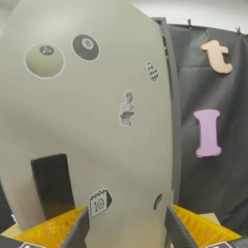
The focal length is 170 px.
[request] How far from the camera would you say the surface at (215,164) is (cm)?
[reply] 87.9 cm
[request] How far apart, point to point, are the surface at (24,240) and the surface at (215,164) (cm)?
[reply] 104.3 cm
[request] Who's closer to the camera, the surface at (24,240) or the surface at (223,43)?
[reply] the surface at (24,240)
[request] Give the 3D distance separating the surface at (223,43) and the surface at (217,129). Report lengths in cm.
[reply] 71.0 cm
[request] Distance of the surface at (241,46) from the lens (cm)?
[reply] 82.1 cm
